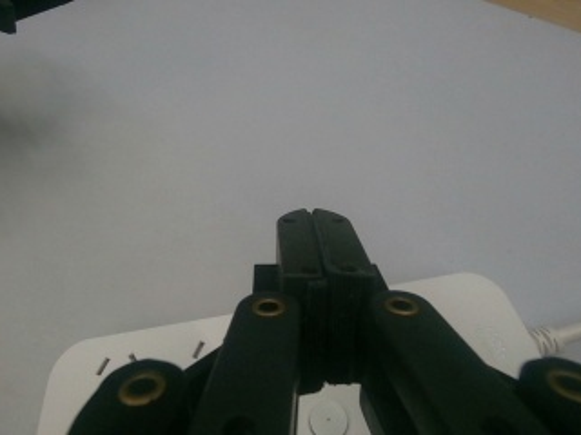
Prompt: Looking at this photo, is the spot at pixel <122, 33> or the spot at pixel <249, 330> farther from where the picture was taken?
Response: spot at pixel <122, 33>

Prompt: I'm trying to tell which is farther from the camera, the spot at pixel <529, 33> or the spot at pixel <97, 169>.
Response: spot at pixel <529, 33>

Prompt: Is the spot at pixel <360, 111> nearer to the camera than the spot at pixel <158, 75>, or the other way round?
Response: spot at pixel <360, 111>

Prompt: How far away does the spot at pixel <498, 111> sit from the point where this was shot? Measure in cm. Number only.
Response: 30.5

Prompt: Estimate the true distance between the spot at pixel <498, 111> and the spot at pixel <97, 169>. Measure in cm. Number only.
Response: 30.5

Prompt: What distance separates the spot at pixel <249, 330> from the spot at pixel <158, 75>? Measure in cm. Number only.
Response: 35.1

